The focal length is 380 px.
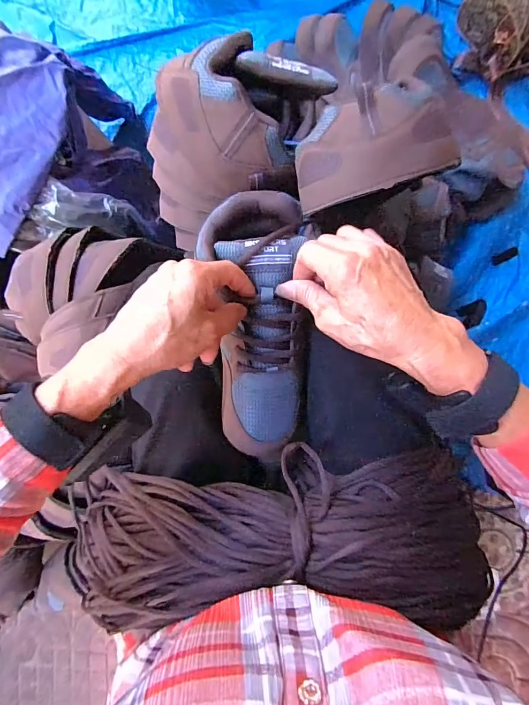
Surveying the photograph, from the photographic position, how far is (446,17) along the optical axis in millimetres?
767

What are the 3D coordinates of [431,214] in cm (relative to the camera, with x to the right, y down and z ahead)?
(27.5, -22.7, 63.0)

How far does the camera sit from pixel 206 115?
0.320 meters

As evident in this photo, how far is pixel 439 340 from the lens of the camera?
24.8 cm

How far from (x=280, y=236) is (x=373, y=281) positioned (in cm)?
10.3

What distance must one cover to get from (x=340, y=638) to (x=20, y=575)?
0.679m

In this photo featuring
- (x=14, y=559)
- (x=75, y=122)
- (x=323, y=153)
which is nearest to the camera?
(x=323, y=153)

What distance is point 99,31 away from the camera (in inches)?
33.13

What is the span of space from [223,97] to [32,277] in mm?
312

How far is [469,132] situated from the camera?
0.606m

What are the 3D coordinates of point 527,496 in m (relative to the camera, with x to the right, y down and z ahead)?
(0.177, 0.097, 0.257)

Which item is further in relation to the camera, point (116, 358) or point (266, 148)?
point (266, 148)

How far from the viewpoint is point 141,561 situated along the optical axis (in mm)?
337

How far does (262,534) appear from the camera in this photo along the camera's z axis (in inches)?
12.37

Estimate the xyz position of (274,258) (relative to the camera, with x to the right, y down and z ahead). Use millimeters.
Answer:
(9, -78, 317)

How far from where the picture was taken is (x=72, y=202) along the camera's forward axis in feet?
1.744

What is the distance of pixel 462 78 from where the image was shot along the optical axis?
29.73 inches

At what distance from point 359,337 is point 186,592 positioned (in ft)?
0.813

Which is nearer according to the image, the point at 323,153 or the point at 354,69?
the point at 323,153

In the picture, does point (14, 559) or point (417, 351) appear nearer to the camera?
point (417, 351)

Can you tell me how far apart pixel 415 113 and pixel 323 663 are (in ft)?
1.241

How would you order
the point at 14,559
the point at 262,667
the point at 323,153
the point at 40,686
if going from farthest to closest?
the point at 40,686, the point at 14,559, the point at 323,153, the point at 262,667

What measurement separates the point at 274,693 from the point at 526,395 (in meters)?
0.225
